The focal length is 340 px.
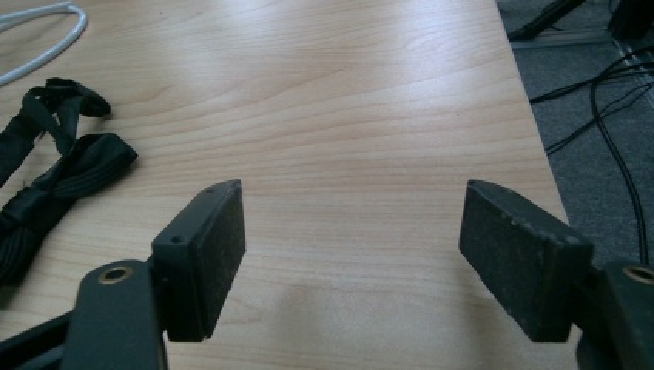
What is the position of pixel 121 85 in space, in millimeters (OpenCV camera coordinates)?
(-138, -68, 225)

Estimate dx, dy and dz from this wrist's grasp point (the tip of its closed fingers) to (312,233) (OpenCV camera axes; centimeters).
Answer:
(-1.4, 1.0, 1.9)

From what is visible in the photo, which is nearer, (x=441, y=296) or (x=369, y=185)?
(x=441, y=296)

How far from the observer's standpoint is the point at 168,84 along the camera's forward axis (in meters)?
0.215

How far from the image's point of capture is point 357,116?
0.164 m

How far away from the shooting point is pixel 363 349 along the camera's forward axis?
10.4cm

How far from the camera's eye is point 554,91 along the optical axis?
1092mm

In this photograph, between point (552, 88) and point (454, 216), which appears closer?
point (454, 216)

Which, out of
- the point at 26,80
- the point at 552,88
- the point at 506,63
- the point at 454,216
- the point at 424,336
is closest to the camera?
the point at 424,336

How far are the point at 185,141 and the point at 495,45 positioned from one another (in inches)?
6.81

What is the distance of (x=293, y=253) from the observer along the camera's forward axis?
127mm

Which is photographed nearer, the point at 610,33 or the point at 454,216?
the point at 454,216

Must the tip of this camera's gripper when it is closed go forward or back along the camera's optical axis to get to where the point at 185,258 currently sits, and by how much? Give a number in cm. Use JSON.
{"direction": "back", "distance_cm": 4.6}

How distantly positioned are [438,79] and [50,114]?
0.196m

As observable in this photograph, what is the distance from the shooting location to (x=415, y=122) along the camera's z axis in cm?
15.5

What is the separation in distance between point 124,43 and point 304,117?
19.2 cm

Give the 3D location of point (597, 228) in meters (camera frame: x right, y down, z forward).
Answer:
(0.673, 0.107, 0.821)

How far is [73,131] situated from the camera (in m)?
0.164

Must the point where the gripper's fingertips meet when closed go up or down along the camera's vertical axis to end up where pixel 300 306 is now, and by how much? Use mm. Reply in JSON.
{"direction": "down", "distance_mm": 33}

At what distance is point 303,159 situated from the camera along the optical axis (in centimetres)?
15.5

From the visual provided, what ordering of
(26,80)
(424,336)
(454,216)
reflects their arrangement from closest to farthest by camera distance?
1. (424,336)
2. (454,216)
3. (26,80)

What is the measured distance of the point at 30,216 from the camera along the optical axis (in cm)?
15.0

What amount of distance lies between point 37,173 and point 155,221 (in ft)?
0.311

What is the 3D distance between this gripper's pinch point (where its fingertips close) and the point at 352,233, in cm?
1.9

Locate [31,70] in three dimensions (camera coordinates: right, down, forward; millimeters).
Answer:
(-233, -92, 264)

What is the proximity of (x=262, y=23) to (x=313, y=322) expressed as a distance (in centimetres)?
21.0

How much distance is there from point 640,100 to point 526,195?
1267 millimetres
